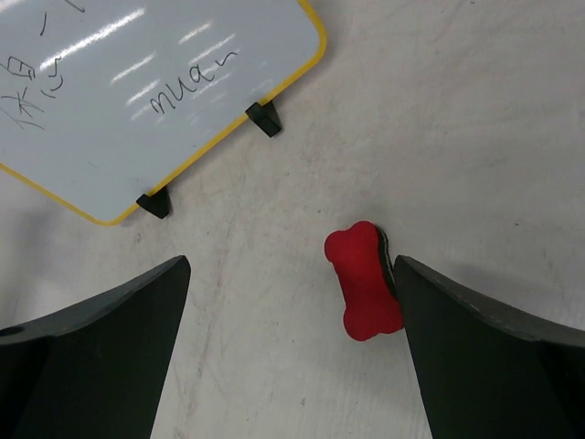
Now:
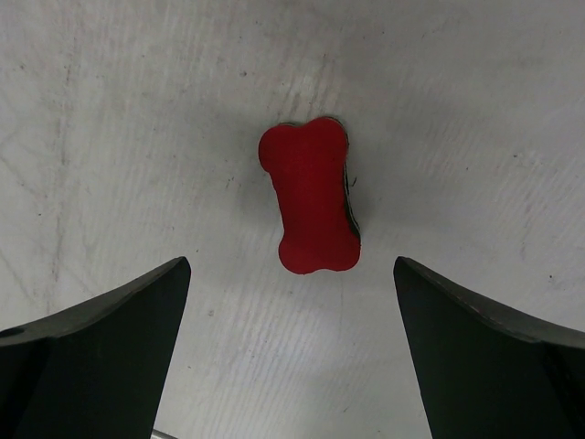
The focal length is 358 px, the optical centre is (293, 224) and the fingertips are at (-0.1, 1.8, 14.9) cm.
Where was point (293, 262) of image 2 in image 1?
[355, 330]
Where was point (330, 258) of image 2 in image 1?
[381, 323]
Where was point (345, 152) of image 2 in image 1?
[379, 240]
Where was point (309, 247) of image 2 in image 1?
[365, 315]
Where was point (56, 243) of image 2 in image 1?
[204, 345]
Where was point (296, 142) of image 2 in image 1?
[345, 239]
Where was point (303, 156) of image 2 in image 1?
[350, 246]
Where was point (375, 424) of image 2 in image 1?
out of view
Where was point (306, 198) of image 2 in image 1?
[355, 275]
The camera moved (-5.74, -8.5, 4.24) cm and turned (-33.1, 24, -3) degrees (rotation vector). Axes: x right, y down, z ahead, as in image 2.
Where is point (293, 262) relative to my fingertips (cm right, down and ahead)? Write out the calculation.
Match in image 1: (355, 330)
Lens distortion: small
With the camera's turn undone = (355, 330) rotated by (33.1, -24, 3) degrees = (198, 113)
Shift in y = 113 − 262 = -149 px
Pixels from centre = 113 − 224 = -111 px
Depth = (focal length × move down − pixels from centre × move ahead) / shift = (358 × (-8.5) − (-111) × 4.24) / (-149) = (-3043 − (-470.64)) / (-149) = -2572.36 / (-149) = 17.3 cm
Right of the camera = (x − centre x) × depth / focal length = (293 − 293) × 17.3 / 358 = 0.0 cm
Down from the camera = (y − centre y) × depth / focal length = (262 − 224) × 17.3 / 358 = 1.8 cm
From the fingertips = (right, down, depth) − fingertips = (0.0, 1.8, 17.3) − (-0.1, 1.8, 14.9) = (0.1, 0.0, 2.4) cm
Would the fingertips close on that exact spot? no
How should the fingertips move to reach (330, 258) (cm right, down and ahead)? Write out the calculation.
Match in image 1: (381, 323)
Lens distortion: small
With the camera's turn undone = (381, 323) rotated by (33.1, -24, 3) degrees = (225, 107)
Shift in y = 107 − 258 = -151 px
Pixels from centre = 107 − 224 = -117 px
Depth = (focal length × move down − pixels from centre × move ahead) / shift = (358 × (-8.5) − (-117) × 4.24) / (-151) = (-3043 − (-496.08)) / (-151) = -2546.92 / (-151) = 16.9 cm
Right of the camera = (x − centre x) × depth / focal length = (330 − 293) × 16.9 / 358 = 1.7 cm
Down from the camera = (y − centre y) × depth / focal length = (258 − 224) × 16.9 / 358 = 1.6 cm
From the fingertips = (right, down, depth) − fingertips = (1.7, 1.6, 16.9) − (-0.1, 1.8, 14.9) = (1.8, -0.2, 2.0) cm
Would the fingertips close on that exact spot? maybe
